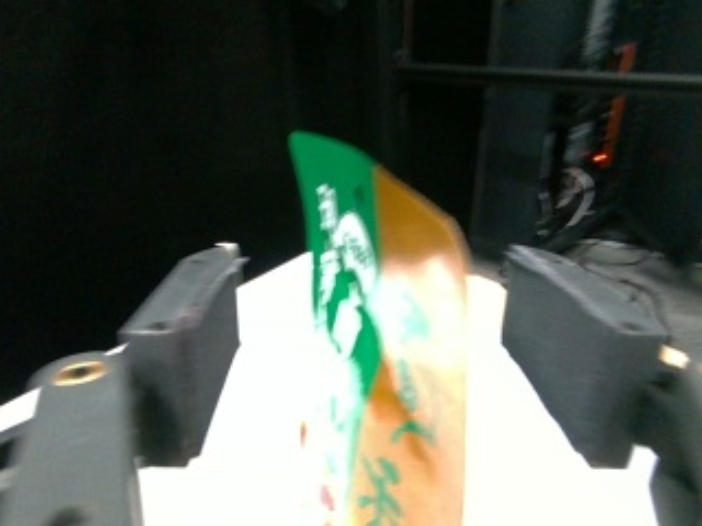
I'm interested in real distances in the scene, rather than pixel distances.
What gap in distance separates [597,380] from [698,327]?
5.609ft

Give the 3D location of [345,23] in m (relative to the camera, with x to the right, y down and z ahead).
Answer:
(-0.017, -0.692, 1.369)

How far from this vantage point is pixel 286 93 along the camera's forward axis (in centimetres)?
133.2

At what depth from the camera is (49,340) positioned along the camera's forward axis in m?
1.122

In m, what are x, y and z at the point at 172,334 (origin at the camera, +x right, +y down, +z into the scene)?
(-0.026, 0.010, 0.069)

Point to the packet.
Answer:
[382, 417]

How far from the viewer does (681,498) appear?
0.217 ft

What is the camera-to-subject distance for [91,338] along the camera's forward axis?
3.910ft

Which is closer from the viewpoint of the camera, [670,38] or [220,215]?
[220,215]

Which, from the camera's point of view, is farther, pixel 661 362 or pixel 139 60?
pixel 139 60

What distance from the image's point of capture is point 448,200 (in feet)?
4.943

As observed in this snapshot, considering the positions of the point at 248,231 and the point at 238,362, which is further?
the point at 248,231

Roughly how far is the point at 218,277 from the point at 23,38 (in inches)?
44.15

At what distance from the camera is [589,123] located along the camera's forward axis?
1.773 m

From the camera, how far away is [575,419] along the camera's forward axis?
83 mm

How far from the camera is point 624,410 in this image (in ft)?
0.253

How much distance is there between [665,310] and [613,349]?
5.756 feet

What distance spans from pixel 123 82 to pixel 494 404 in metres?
1.062
